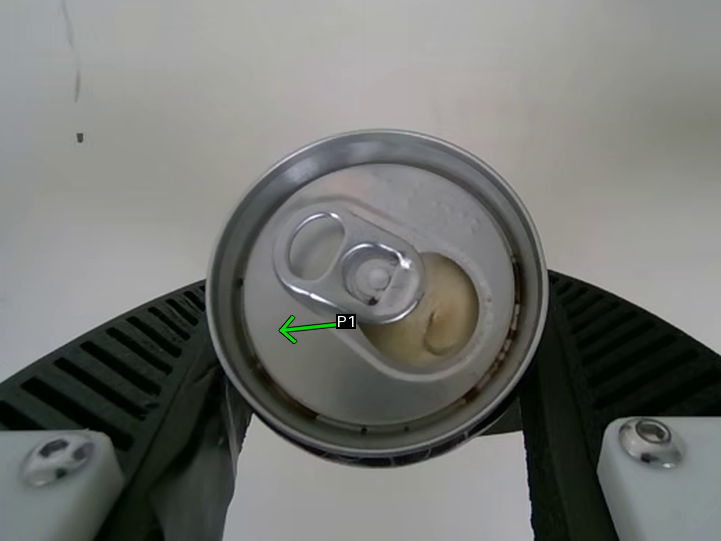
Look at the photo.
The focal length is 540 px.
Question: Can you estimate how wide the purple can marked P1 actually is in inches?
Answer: 2.5 inches

